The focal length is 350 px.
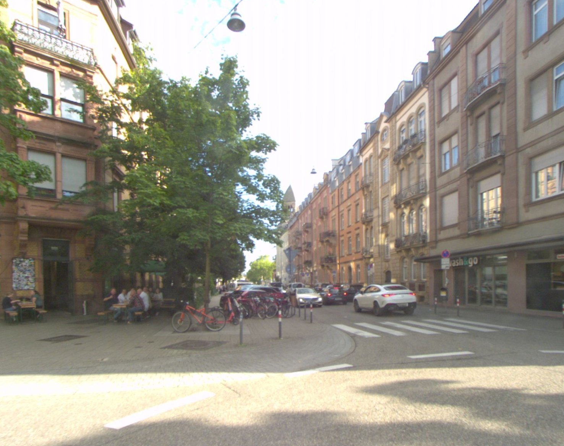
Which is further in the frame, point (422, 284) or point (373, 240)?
point (373, 240)

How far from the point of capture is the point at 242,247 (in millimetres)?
13884

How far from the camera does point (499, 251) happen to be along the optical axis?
16.5 metres

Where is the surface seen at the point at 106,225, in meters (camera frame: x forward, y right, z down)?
(15.95, -7.86, 0.20)

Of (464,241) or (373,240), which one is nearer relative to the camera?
(464,241)

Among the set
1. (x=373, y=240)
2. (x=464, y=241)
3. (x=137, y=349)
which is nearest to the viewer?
(x=137, y=349)

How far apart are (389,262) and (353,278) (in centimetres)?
960

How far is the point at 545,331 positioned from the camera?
10.9 meters

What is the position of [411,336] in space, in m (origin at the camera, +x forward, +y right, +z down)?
(10.47, 4.10, 3.58)

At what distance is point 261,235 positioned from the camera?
36.8 ft

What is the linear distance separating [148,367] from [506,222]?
1761cm

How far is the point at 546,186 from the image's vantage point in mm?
15632

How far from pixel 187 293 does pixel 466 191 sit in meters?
16.9

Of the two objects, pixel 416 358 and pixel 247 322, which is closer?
pixel 416 358

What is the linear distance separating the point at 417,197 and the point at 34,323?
944 inches

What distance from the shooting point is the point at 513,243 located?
1681 cm

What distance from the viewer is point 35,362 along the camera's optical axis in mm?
7435

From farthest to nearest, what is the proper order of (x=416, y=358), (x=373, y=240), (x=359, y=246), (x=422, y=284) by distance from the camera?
(x=359, y=246) > (x=373, y=240) > (x=422, y=284) > (x=416, y=358)

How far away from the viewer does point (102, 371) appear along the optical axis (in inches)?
258

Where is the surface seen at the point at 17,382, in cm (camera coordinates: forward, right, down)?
(604, -491, 293)

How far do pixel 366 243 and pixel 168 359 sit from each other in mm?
31165

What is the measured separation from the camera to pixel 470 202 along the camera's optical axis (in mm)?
20248

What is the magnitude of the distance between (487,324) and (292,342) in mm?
8535
